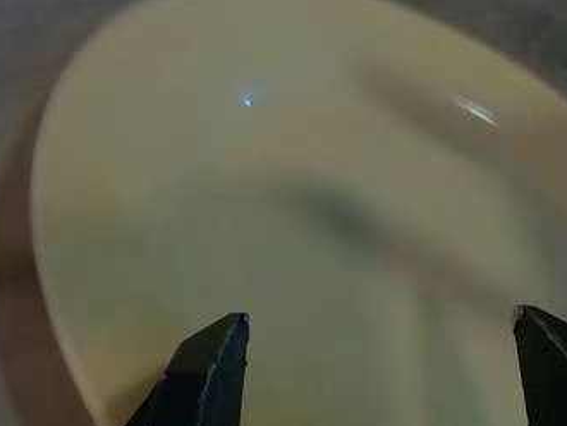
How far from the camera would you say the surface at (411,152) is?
21.8cm
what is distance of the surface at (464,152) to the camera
22.8cm
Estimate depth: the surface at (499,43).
31.0cm
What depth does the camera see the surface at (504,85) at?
23.7cm
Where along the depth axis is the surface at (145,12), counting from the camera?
17.0cm
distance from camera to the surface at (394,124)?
22.1cm
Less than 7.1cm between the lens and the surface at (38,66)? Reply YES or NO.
NO
